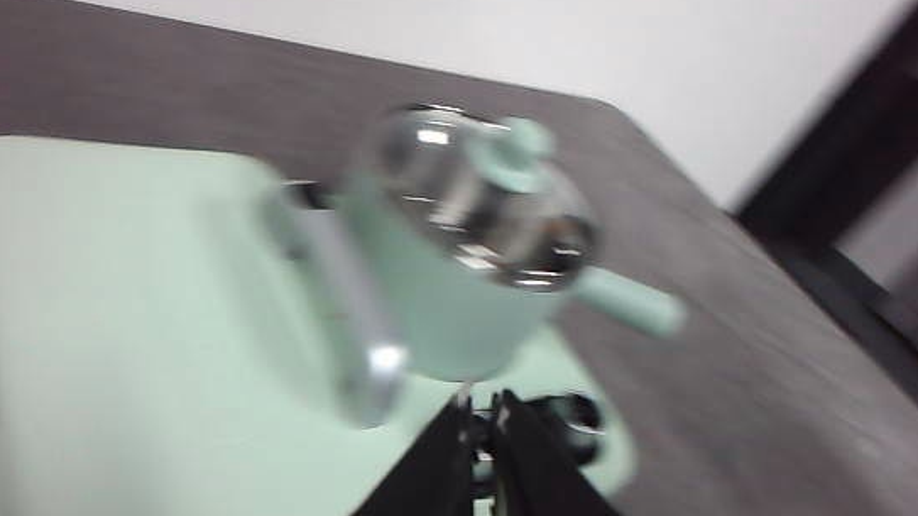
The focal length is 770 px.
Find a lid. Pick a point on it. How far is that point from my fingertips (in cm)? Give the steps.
Where the fingertips would meet: pixel (488, 417), depth ≈ 12.3 cm
Lid: pixel (475, 181), depth ≈ 44.6 cm
Forward = object depth − fingertip depth = 44.6 − 12.3 = 32.3 cm
Right of the fingertips ≈ -0.5 cm
Down from the fingertips ≈ -5.9 cm
Total distance = √(forward² + right² + down²) = √(32.3² + (-0.5)² + (-5.9)²) = 32.8 cm
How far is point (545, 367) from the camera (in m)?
0.503
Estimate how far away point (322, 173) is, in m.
0.652
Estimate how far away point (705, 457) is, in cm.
61.7
